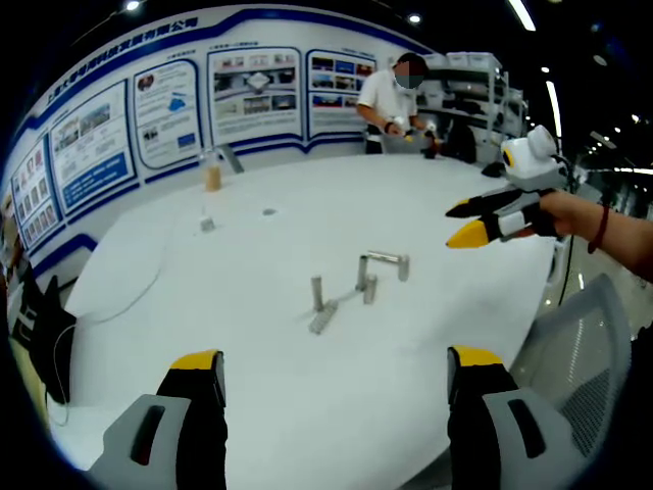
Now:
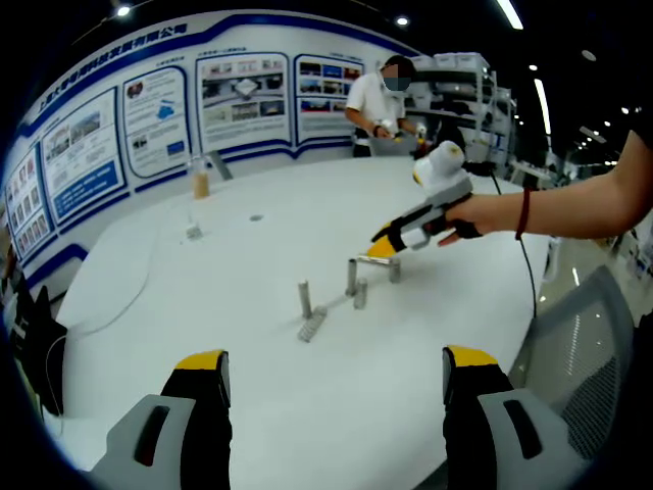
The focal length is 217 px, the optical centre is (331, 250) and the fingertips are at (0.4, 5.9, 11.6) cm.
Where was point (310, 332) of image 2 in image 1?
[321, 324]
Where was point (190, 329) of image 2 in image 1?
[200, 321]
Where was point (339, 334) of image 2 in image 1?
[349, 328]
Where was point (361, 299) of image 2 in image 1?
[371, 294]
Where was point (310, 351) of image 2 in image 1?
[320, 344]
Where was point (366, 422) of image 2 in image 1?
[373, 415]
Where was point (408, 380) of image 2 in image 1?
[414, 376]
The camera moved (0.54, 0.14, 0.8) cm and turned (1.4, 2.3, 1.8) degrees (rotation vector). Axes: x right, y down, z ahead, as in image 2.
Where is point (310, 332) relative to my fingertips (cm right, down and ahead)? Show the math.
In image 1: (321, 324)
Lens distortion: small
With the camera's turn undone = (321, 324) rotated by (-1.4, -2.3, -1.8) degrees = (315, 331)
Shift in x = 315 - 310 = 5 px, too small to triangulate
Depth ~ 25.1 cm
Right of the camera ~ -2.6 cm
Down from the camera ~ 10.0 cm
From the fingertips = (right, down, depth) - fingertips = (-2.6, 10.0, 25.1) - (0.4, 5.9, 11.6) = (-3.0, 4.1, 13.5) cm
Would closing now pinch that exact spot? no
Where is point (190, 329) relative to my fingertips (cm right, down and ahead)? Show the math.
In image 1: (200, 321)
Lens distortion: too large to triangulate
Depth ~ 24.4 cm
Right of the camera ~ -20.0 cm
Down from the camera ~ 11.2 cm
From the fingertips = (right, down, depth) - fingertips = (-20.0, 11.2, 24.4) - (0.4, 5.9, 11.6) = (-20.4, 5.3, 12.8) cm
Would closing now pinch that exact spot? no
